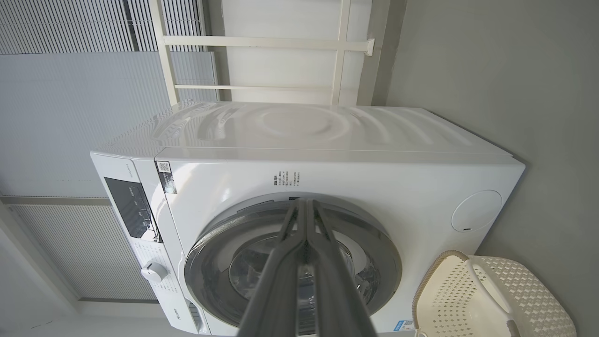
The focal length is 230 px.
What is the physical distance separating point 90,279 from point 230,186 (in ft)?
6.659

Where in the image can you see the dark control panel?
(134, 213)

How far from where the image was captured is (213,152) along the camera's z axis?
0.389 meters

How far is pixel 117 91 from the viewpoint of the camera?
39.75 inches

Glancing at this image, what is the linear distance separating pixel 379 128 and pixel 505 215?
30.3 centimetres

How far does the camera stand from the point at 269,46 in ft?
3.015

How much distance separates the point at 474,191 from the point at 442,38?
472 mm

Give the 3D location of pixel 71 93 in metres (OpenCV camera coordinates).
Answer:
(-1.074, -0.342, 1.013)

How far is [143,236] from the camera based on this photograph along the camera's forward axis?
44.7cm

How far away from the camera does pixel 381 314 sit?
58.4cm

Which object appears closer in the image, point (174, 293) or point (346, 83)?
point (174, 293)

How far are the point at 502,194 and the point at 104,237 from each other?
1941 millimetres

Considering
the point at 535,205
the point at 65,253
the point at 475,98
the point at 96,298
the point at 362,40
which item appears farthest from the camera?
the point at 96,298

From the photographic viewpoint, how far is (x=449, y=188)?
39.2 centimetres

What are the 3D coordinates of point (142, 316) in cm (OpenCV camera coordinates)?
(-119.0, 114.1, 164.1)

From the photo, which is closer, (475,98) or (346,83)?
(475,98)

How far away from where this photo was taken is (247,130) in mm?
473

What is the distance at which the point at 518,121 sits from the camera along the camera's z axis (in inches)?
16.20
